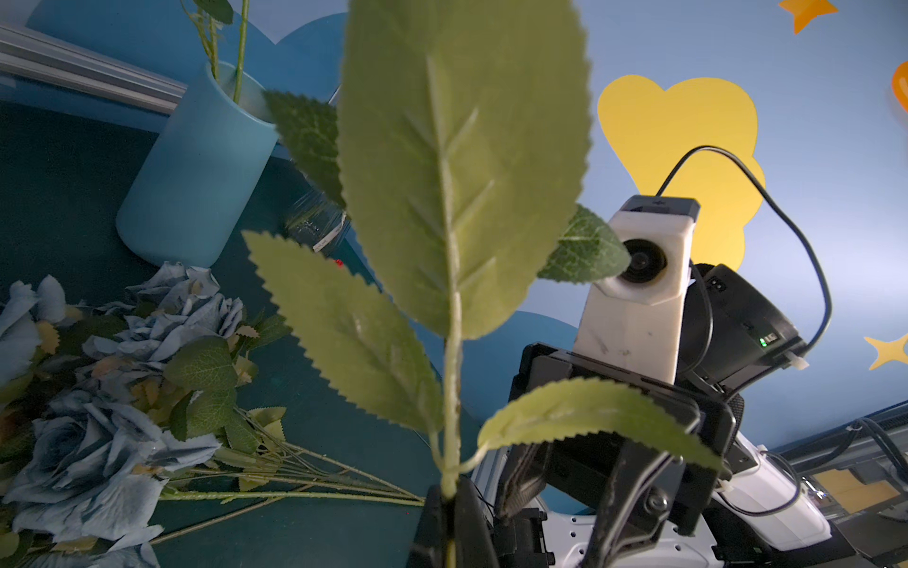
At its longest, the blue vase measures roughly 0.21 m.
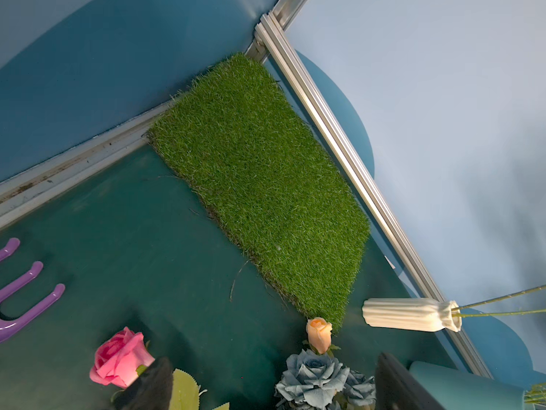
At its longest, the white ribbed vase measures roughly 0.17 m.
